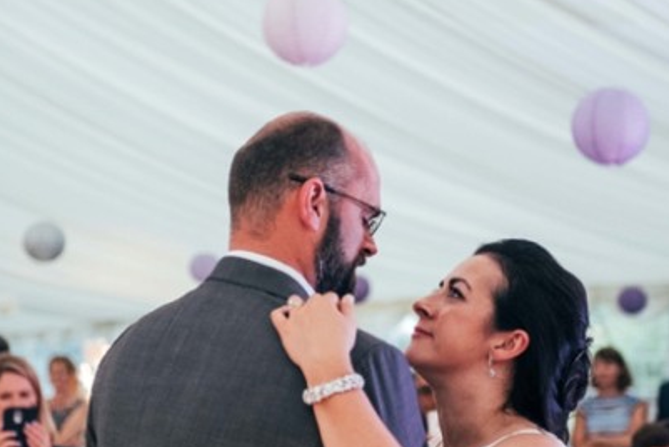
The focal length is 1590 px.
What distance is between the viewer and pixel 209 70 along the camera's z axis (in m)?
7.94

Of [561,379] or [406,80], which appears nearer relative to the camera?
[561,379]

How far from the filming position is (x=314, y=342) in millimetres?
1638

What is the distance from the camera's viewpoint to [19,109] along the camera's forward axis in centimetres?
911

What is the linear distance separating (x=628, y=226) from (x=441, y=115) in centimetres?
227

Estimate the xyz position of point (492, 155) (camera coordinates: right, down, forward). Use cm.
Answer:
(84, -36, 844)

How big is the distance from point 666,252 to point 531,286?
8.93 metres

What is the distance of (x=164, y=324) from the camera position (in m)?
1.79

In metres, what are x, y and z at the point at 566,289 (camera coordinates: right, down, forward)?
(0.27, 0.08, 1.88)

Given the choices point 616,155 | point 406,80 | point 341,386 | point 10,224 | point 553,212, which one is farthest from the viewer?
point 10,224

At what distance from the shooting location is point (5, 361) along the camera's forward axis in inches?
176

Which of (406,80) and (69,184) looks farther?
(69,184)

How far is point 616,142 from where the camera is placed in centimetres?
609

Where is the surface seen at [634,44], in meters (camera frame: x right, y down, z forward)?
(1.23, -0.73, 6.56)

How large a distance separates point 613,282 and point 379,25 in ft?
18.0

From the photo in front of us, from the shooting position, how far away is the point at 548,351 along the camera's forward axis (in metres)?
1.86

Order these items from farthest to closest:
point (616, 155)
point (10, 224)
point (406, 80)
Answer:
point (10, 224) → point (406, 80) → point (616, 155)

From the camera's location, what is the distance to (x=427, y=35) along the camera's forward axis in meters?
7.00

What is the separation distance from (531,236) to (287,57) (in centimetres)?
426

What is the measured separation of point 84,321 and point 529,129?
891 cm

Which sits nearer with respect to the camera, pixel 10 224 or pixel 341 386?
pixel 341 386

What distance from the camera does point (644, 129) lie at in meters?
6.19

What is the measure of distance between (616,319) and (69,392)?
6.09 metres
